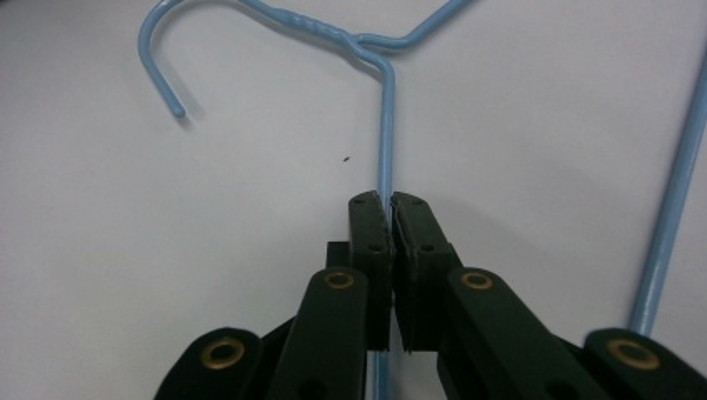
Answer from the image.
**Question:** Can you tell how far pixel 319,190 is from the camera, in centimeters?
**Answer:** About 12.2 centimeters

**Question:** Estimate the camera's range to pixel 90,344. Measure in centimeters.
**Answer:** About 11.4 centimeters

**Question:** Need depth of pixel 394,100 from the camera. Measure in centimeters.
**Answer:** About 12.9 centimeters

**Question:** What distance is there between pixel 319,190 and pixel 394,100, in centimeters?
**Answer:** About 4.2 centimeters

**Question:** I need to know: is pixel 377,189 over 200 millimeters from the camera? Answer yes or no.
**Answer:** No

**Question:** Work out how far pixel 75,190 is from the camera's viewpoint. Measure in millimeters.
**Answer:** About 131 millimeters

